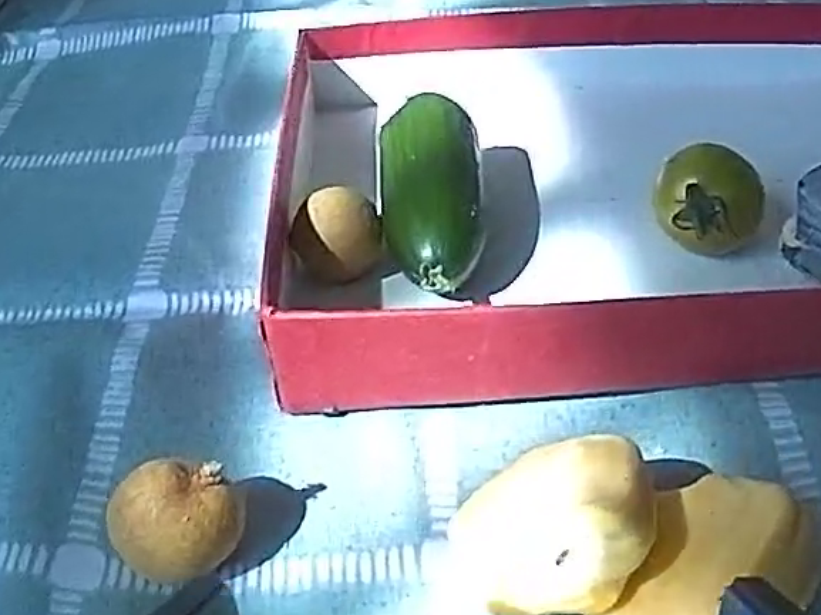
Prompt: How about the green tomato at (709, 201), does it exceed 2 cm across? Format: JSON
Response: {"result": true}

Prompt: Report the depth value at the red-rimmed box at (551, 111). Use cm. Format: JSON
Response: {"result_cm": 39.9}

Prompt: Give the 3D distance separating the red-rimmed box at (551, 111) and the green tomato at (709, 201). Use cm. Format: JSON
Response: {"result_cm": 11.2}

